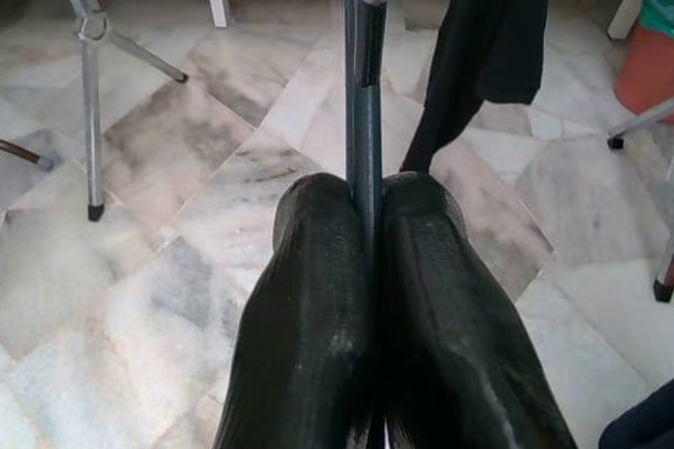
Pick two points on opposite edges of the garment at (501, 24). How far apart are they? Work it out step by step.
Real size ≈ 13.0 cm
Opposite edges: (446, 11), (543, 35)
Apparent size = √((543 - 446)² + (35 - 11)²) = 100 px
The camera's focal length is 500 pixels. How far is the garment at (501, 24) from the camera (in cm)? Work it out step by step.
Distance from the camera = focal length × real size / apparent size = 500 × 13.0 / 100 = 65.0 cm
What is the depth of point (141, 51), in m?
1.09
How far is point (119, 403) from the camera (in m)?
0.79
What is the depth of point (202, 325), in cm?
87.1
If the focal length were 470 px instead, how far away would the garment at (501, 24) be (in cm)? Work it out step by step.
Distance from the camera = focal length × real size / apparent size = 470 × 13.0 / 100 = 61.1 cm
